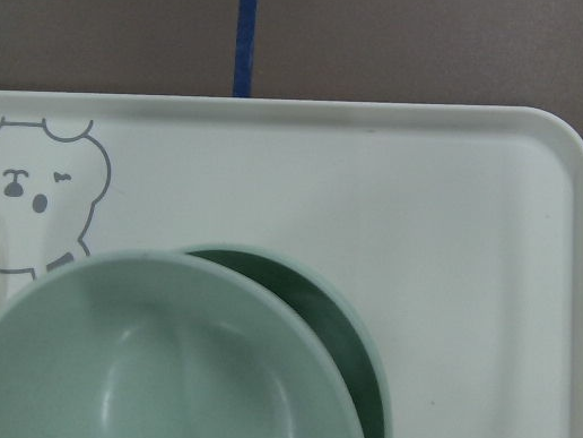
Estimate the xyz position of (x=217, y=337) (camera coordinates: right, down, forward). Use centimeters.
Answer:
(-3.0, 4.8, 21.8)

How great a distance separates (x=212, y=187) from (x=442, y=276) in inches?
4.99

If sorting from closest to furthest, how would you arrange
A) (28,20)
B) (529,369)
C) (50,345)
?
1. (50,345)
2. (529,369)
3. (28,20)

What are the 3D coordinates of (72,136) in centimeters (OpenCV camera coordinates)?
(-12.1, -4.6, 29.5)

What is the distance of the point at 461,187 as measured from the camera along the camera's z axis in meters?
0.258

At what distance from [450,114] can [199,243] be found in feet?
0.476

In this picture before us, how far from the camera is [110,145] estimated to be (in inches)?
11.45

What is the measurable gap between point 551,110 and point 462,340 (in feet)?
0.404

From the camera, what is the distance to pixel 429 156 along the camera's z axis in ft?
0.860

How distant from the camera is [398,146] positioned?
265mm

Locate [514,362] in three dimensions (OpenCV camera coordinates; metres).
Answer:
(0.106, 0.069, 0.247)

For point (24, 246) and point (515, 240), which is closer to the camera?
point (515, 240)

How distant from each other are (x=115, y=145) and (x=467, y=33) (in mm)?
198

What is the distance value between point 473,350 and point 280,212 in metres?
0.117

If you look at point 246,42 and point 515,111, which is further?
point 246,42

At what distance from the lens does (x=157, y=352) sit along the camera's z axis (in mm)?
219

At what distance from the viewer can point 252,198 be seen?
275mm

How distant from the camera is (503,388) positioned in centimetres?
24.7

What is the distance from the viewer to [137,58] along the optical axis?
0.967 feet

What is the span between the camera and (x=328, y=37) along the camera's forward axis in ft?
0.911

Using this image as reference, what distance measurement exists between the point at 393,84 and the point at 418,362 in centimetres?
14.2

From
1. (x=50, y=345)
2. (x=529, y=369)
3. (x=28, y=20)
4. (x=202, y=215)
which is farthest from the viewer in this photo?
(x=28, y=20)

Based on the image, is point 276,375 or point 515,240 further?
point 515,240
